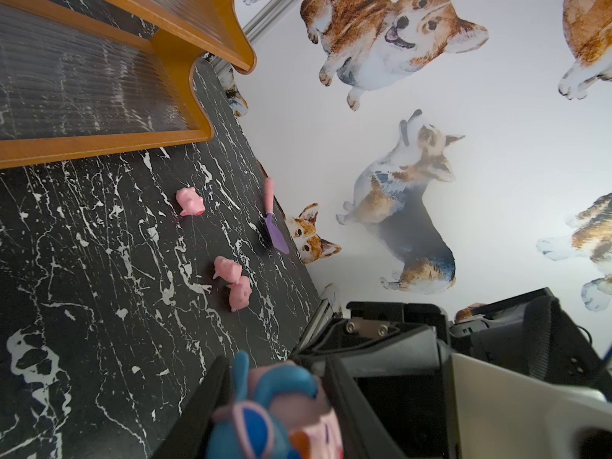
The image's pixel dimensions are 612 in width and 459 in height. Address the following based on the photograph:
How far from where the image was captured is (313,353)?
12.4 cm

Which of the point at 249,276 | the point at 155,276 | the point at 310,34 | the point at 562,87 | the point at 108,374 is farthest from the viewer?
the point at 310,34

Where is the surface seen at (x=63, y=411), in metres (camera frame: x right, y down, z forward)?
(-0.180, 0.127, 0.174)

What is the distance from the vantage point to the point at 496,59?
59.1cm

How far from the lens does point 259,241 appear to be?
53.9 centimetres

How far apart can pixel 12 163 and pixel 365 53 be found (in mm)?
712

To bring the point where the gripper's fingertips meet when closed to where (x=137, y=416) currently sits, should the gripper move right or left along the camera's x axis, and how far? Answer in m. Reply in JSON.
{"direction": "left", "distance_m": 0.140}

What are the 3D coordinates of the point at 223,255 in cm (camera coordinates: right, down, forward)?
(-13.8, 4.0, 41.3)

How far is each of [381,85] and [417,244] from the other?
0.38 metres

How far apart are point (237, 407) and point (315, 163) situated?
0.69 meters

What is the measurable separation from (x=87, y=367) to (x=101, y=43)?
411 mm

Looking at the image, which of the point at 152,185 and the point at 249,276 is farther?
the point at 249,276

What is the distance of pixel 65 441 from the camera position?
0.557 ft

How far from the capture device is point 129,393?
0.713ft

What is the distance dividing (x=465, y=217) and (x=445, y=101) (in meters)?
0.26

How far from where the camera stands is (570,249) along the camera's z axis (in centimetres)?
59.6

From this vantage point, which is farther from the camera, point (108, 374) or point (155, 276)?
point (155, 276)

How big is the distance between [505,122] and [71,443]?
0.82m

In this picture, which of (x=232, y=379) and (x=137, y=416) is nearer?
(x=232, y=379)

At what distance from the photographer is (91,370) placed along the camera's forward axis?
0.20 meters

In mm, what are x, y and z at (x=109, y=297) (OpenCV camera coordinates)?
(-192, 62, 232)

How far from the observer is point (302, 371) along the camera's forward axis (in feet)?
0.26

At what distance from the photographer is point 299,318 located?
22.14 inches

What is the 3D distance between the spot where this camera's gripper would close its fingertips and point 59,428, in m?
0.20

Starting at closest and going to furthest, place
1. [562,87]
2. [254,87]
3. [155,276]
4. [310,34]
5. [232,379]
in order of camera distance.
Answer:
[232,379], [155,276], [562,87], [310,34], [254,87]

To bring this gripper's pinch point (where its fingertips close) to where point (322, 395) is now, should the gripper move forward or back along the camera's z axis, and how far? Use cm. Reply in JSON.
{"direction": "back", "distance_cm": 1.7}

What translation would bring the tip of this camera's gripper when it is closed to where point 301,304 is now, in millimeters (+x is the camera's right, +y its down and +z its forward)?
(-3, 111, 498)
